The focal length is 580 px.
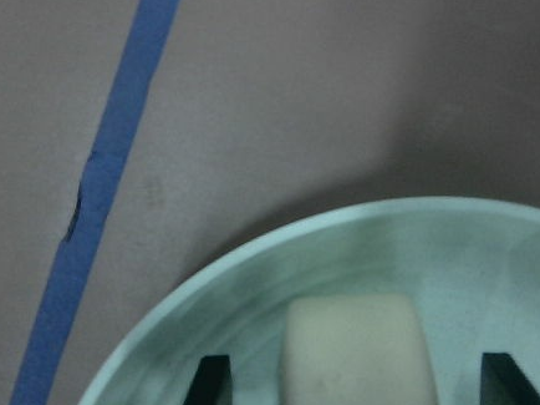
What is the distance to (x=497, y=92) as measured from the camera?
0.153 meters

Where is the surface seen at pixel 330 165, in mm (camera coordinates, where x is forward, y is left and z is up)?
(158, -17, 10)

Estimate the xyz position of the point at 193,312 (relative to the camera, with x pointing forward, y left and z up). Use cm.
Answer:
(14.8, 1.9, -2.7)

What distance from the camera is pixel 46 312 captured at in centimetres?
17.0

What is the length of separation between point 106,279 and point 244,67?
0.232 feet

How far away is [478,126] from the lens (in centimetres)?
15.5

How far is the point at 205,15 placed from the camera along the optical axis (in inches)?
6.05

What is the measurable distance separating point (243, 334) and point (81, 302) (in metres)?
0.047

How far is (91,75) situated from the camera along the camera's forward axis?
0.158m

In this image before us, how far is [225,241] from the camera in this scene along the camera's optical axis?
0.536ft

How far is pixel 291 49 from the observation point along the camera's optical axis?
0.154m

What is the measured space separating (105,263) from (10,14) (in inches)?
2.83

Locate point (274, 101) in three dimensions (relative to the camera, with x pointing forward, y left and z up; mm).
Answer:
(156, -1, 28)

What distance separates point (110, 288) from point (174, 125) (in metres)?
0.050

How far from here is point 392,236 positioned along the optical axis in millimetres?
146

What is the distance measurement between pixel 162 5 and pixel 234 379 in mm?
105

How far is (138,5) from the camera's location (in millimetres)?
154

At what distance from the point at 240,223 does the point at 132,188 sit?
0.103 feet
